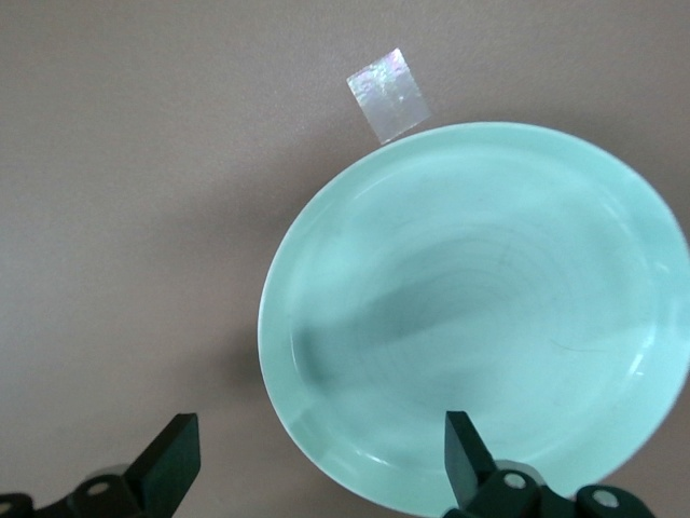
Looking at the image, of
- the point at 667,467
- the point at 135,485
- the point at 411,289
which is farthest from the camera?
the point at 667,467

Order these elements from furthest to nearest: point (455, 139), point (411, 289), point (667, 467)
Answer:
point (667, 467) > point (411, 289) > point (455, 139)

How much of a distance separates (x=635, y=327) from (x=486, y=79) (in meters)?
0.125

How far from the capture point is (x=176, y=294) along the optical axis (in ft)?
0.627

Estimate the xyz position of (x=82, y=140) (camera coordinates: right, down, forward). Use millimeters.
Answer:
(-112, -52, 175)

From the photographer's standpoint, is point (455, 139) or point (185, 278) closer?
point (455, 139)

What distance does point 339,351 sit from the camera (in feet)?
0.630

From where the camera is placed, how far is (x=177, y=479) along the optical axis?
0.430ft

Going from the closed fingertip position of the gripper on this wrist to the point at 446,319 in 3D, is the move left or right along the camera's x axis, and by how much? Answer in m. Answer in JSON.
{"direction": "right", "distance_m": 0.054}

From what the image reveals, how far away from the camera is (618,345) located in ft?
0.607

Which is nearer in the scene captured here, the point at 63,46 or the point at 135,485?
the point at 135,485

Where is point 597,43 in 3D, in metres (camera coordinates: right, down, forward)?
(0.095, -0.084, 0.158)

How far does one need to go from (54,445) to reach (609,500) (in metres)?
0.247

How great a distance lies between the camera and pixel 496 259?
0.586 ft

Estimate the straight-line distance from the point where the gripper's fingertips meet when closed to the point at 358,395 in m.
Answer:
0.036

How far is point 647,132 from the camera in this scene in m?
0.166

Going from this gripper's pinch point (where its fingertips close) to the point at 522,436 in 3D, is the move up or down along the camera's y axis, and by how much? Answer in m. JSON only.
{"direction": "down", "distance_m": 0.021}

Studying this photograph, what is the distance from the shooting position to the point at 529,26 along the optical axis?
0.517 feet

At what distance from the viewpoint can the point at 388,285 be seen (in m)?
0.184

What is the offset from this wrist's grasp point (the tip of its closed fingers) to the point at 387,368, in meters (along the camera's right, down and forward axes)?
(0.028, -0.014, 0.029)

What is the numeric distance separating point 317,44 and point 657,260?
16.2 cm

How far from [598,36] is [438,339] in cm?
13.6

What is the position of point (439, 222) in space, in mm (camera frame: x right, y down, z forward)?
(38, -17, 176)

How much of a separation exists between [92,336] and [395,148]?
165mm

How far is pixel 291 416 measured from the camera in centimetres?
19.3

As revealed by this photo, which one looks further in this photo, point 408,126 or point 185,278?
point 185,278

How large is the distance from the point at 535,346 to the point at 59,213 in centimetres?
22.0
